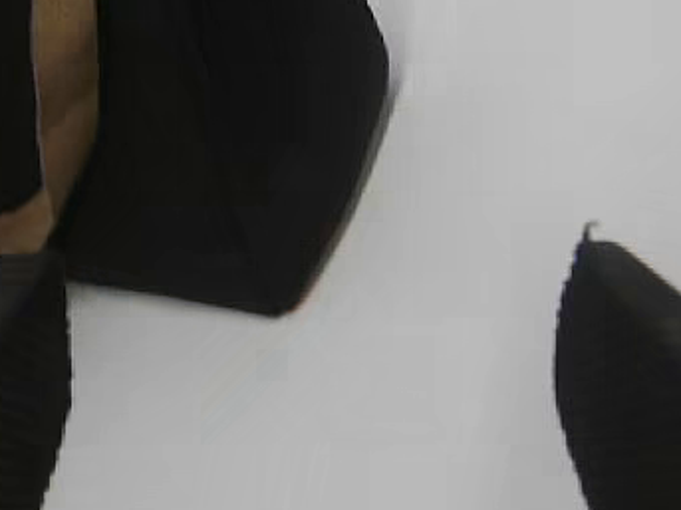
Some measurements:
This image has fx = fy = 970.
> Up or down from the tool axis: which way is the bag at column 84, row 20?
Down.
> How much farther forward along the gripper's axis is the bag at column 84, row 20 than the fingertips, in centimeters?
24.3 cm.
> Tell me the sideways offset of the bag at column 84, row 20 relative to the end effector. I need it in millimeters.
Left 80 mm.
